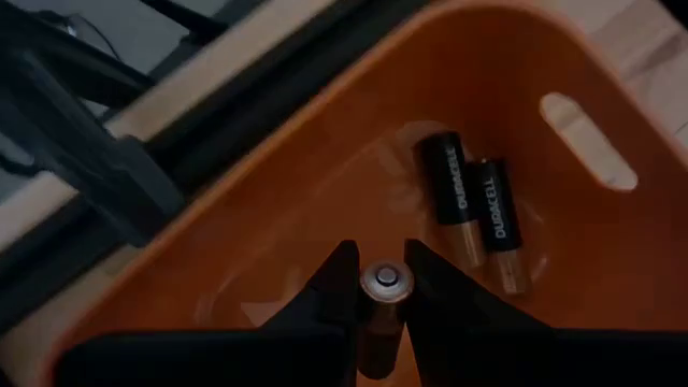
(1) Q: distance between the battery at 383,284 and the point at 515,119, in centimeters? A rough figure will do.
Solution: ~7 centimeters.
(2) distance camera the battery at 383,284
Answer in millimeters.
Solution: ~84 millimeters.
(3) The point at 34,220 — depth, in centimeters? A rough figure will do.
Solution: ~14 centimeters.
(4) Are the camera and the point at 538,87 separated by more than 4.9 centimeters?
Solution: Yep.
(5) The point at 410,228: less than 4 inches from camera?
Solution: Nope.
